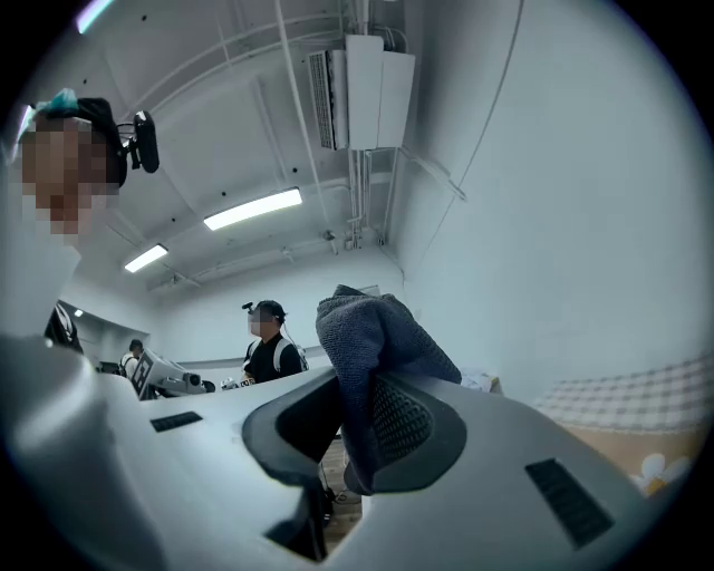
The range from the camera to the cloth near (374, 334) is 0.10 m.
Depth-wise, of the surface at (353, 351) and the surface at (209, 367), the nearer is the surface at (353, 351).
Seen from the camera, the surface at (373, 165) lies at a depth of 1.97 m.
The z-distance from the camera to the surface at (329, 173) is 2.04 m.
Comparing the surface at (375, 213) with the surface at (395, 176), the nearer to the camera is the surface at (395, 176).
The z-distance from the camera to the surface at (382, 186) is 2.22 m.
